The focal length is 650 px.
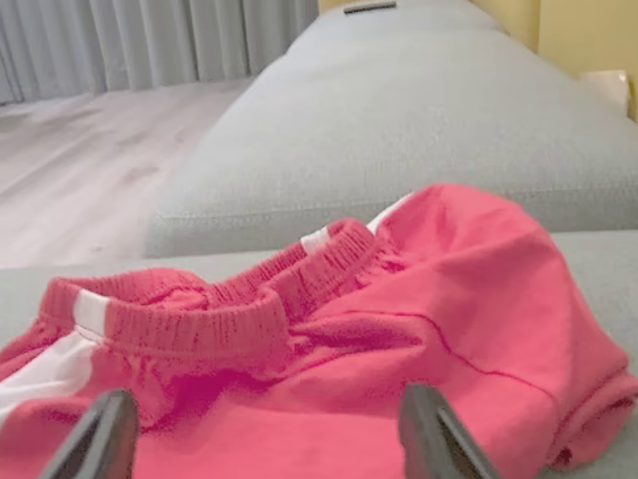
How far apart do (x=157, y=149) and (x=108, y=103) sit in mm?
1364

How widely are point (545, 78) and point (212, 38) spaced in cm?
320.7

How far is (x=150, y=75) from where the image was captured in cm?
398.7

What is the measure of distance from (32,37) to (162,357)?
4291 mm

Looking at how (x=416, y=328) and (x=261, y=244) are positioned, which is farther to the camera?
(x=261, y=244)

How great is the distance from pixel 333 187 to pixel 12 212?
158.5 cm

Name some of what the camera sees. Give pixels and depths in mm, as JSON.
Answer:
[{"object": "garment", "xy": [322, 450], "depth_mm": 182}]

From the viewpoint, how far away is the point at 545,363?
7.94 inches

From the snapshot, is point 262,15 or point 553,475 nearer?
point 553,475

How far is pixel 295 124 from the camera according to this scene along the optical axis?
83.0 centimetres

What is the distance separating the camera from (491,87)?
909 mm

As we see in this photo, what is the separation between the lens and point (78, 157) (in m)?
2.50

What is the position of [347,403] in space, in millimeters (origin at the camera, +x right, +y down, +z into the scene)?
(10, 55, 215)

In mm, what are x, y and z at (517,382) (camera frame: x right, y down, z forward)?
(60, 43, 198)

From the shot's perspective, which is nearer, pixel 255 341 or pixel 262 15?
pixel 255 341

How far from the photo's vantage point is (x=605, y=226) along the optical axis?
2.046 feet

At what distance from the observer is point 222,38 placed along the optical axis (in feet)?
12.76

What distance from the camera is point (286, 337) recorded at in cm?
23.4
